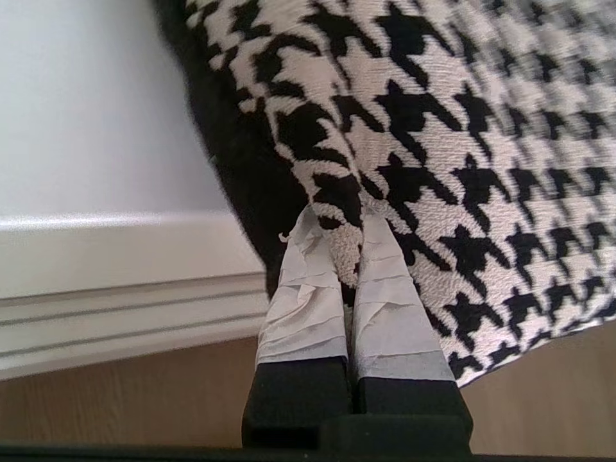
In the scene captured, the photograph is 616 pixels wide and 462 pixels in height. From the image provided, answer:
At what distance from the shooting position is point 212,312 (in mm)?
563

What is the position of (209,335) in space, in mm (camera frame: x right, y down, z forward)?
(-134, 142, 562)

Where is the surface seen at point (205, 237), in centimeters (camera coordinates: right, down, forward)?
(-13.8, 0.8, 55.7)

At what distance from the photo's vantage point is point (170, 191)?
0.682 ft

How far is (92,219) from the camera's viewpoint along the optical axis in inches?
7.36

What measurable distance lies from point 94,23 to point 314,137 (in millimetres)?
156

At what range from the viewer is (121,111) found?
201 millimetres

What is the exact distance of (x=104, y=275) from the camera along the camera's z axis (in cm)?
50.9

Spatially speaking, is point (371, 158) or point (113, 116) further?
point (113, 116)

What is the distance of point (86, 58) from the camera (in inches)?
7.70

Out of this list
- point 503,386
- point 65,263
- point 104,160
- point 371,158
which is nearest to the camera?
point 371,158

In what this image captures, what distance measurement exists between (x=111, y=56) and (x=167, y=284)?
37.6cm

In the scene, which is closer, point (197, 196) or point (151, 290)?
point (197, 196)

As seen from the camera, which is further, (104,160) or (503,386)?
(503,386)

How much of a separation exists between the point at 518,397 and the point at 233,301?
1053 mm

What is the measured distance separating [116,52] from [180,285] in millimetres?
380

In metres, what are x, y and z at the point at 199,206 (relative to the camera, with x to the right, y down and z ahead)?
(-0.056, -0.013, 0.214)

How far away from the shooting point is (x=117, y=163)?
0.642 ft

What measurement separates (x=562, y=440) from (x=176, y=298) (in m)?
1.403

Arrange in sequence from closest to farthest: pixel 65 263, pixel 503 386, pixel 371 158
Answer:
pixel 371 158 < pixel 65 263 < pixel 503 386

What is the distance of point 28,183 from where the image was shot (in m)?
0.175

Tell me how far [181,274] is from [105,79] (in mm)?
374

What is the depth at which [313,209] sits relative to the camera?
106mm
